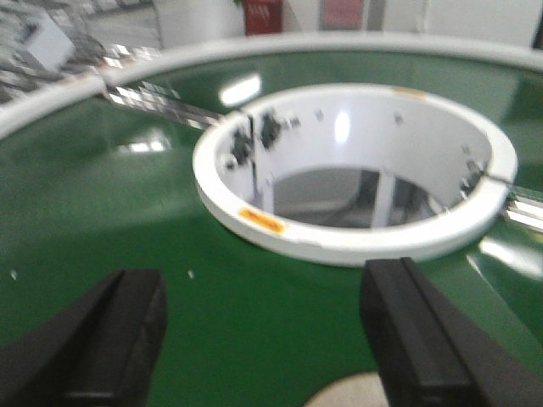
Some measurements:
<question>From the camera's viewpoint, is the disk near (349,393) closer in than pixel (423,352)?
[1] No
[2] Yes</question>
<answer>[1]</answer>
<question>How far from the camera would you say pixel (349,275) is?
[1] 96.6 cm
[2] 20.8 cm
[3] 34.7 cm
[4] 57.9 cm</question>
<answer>[4]</answer>
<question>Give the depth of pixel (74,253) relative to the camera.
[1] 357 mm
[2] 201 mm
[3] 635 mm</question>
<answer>[3]</answer>
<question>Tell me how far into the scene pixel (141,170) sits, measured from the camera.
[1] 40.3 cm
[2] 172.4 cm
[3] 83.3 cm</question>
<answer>[3]</answer>
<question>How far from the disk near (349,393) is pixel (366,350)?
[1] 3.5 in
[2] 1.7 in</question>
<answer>[1]</answer>
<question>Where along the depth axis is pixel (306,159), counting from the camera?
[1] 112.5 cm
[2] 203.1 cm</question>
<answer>[1]</answer>
